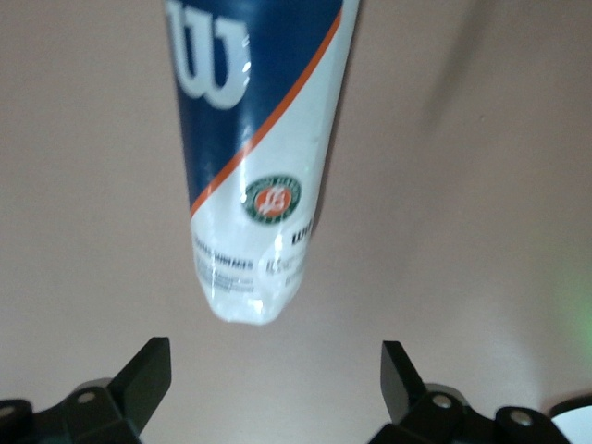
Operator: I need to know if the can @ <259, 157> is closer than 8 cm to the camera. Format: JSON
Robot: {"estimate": false}
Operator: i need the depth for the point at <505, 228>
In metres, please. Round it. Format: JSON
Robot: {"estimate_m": 0.26}
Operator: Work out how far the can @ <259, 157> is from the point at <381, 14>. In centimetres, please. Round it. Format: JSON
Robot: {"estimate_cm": 9}
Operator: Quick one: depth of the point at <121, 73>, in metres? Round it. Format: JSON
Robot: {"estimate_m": 0.19}
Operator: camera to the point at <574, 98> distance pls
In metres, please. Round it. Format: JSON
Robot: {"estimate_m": 0.19}
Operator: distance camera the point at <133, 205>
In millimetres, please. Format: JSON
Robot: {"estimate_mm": 262}
